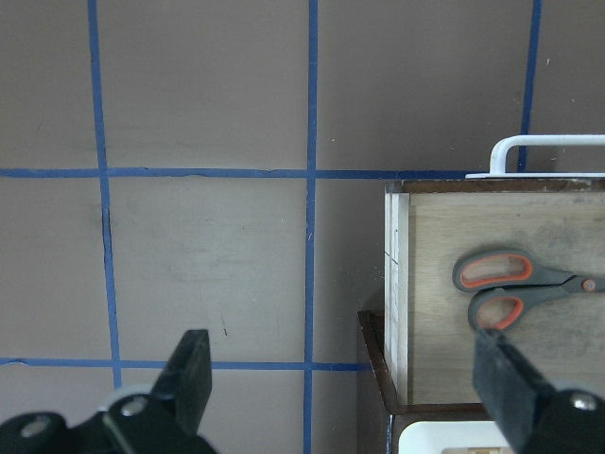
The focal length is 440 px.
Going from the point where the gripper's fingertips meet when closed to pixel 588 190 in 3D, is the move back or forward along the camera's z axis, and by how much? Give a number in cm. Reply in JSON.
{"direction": "forward", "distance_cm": 16.6}

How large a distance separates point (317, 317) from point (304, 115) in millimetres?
238

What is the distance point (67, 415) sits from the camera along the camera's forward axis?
0.560 m

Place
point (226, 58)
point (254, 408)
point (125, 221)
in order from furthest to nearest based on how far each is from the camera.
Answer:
point (254, 408), point (125, 221), point (226, 58)

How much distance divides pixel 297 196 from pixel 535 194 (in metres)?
0.246

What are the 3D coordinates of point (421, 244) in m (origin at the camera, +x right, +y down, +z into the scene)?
(0.100, 0.017, 0.397)

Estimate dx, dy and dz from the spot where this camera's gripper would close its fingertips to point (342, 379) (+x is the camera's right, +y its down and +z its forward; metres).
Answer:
(0.029, 0.152, 0.390)

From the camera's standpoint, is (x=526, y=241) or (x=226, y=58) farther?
(x=226, y=58)

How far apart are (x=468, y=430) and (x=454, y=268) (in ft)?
0.445

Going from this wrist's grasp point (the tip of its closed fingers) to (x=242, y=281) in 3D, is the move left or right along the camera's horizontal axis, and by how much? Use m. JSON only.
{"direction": "left", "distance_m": 0.092}

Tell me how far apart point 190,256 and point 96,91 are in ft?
0.696

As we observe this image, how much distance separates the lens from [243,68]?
0.487 meters

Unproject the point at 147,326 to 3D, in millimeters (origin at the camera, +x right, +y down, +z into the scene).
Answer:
(-198, 123, 538)

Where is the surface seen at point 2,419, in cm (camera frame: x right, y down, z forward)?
(-39.2, 24.7, 55.9)

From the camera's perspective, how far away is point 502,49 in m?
0.483

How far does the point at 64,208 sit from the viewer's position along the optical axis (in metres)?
0.514

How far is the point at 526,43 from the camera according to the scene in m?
0.481

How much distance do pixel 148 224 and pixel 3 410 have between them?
31.4 cm

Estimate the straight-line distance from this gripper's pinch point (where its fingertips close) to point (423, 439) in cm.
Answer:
21.4

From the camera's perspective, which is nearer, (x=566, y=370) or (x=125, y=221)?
(x=566, y=370)

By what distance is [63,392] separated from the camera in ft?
1.818

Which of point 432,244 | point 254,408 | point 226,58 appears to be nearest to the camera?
point 432,244

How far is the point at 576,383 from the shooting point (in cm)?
40.8

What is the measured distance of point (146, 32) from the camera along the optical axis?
0.481m

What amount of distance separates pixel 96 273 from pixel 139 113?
0.196 metres

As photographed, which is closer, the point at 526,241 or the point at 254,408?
the point at 526,241

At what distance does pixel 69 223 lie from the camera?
51.7 centimetres
